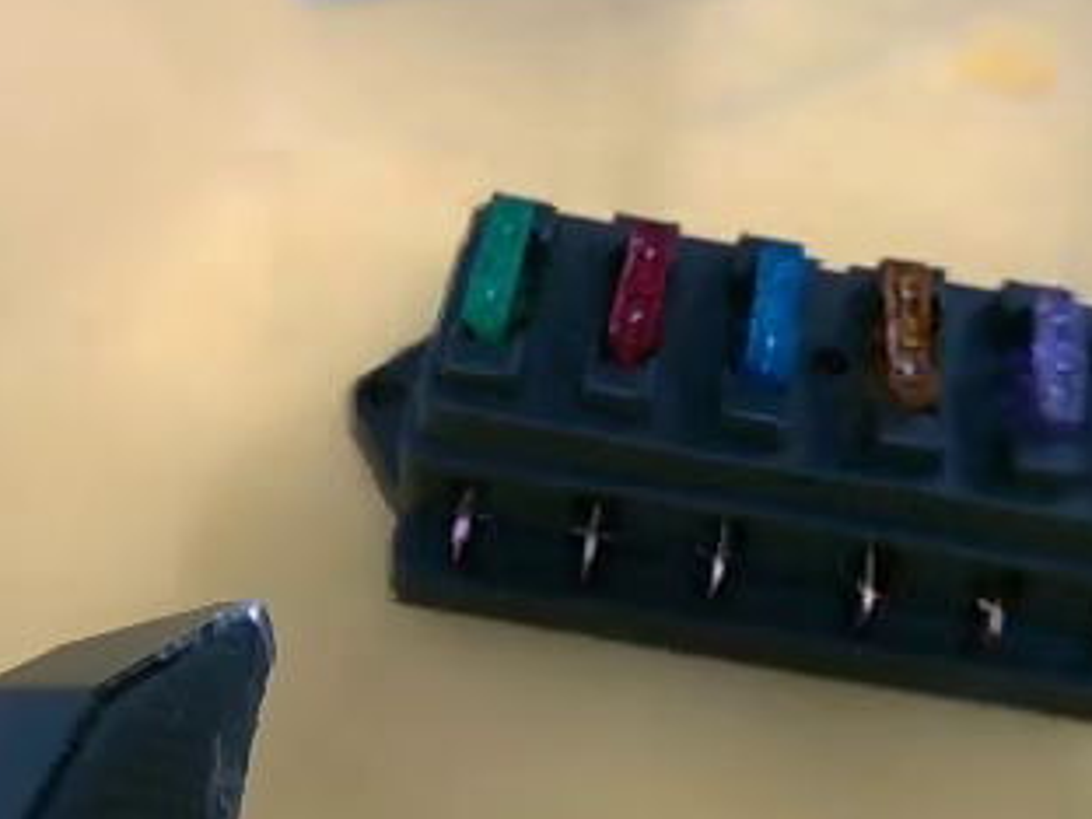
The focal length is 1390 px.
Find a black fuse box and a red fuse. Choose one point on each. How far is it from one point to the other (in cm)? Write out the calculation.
Black fuse box: pixel (589, 474), depth ~ 15.6 cm
Red fuse: pixel (645, 281), depth ~ 16.1 cm
Difference across the image ~ 2.3 cm
Depth difference = 16.1 - 15.6 = 0.5 cm
Total distance = sqrt(difference across the image**2 + depth difference**2) = sqrt(2.3**2 + 0.5**2) = 2.4 cm
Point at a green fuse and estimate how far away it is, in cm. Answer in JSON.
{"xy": [505, 243], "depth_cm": 16.5}
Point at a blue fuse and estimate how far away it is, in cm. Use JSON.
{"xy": [785, 271], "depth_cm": 16.4}
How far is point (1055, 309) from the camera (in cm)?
16.1
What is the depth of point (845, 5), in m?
0.251
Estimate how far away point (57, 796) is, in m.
0.068
